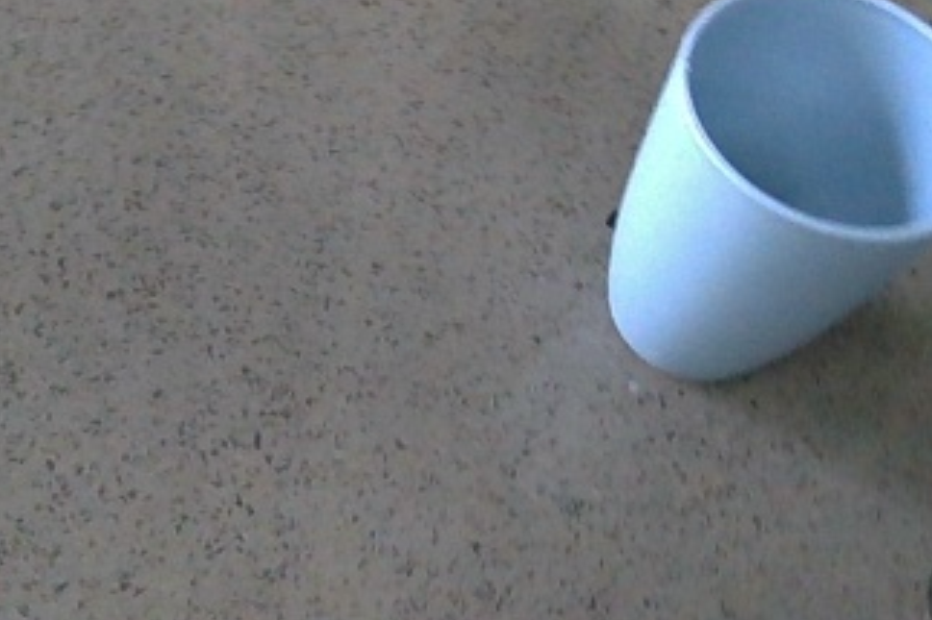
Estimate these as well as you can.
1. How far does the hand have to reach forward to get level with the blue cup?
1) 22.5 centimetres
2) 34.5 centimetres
1
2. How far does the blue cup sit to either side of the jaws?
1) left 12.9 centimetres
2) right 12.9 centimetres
2
